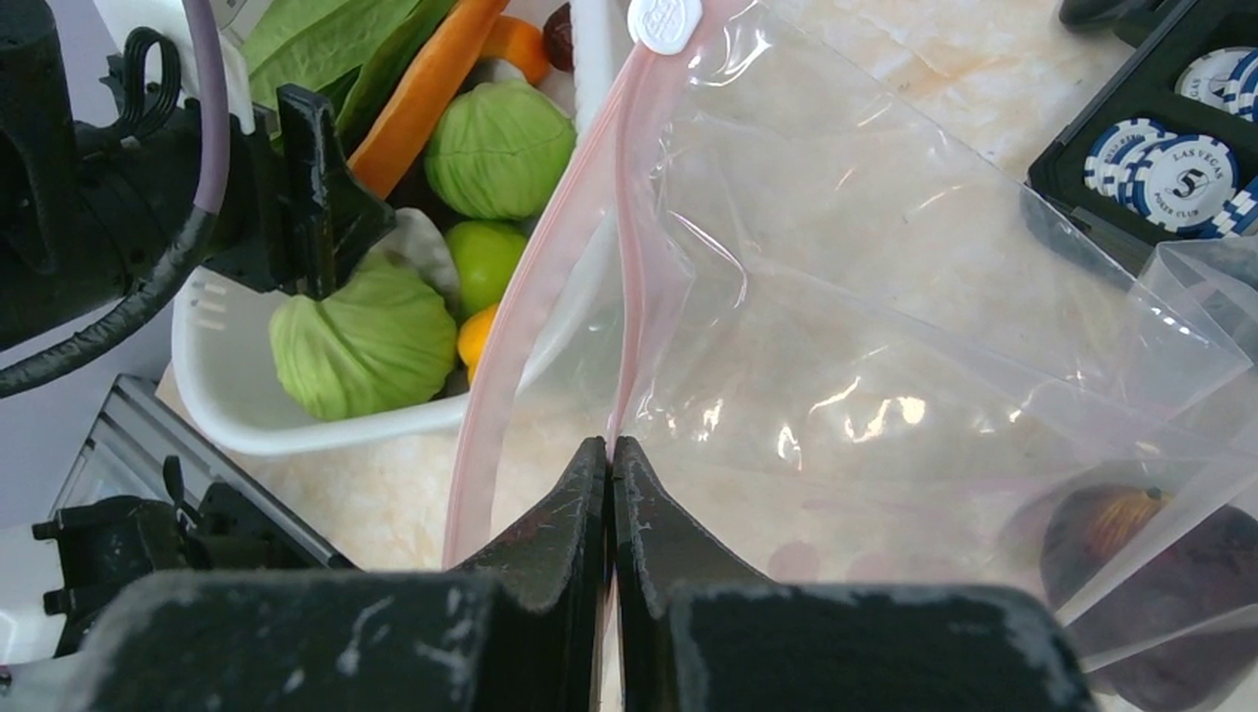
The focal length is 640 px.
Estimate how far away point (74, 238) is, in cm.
21.4
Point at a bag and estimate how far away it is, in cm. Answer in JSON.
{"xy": [910, 392], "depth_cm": 33.9}
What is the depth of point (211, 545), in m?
0.450
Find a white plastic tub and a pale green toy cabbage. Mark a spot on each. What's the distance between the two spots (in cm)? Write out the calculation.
White plastic tub: at (242, 408), depth: about 35.4 cm
Pale green toy cabbage: at (364, 341), depth: about 34.4 cm
Gap in the image plane: about 8.1 cm
Depth gap = 35.4 - 34.4 = 1.0 cm
Total distance = sqrt(gap in the image plane^2 + depth gap^2) = sqrt(8.1^2 + 1.0^2) = 8.2 cm
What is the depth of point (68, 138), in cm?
19.8
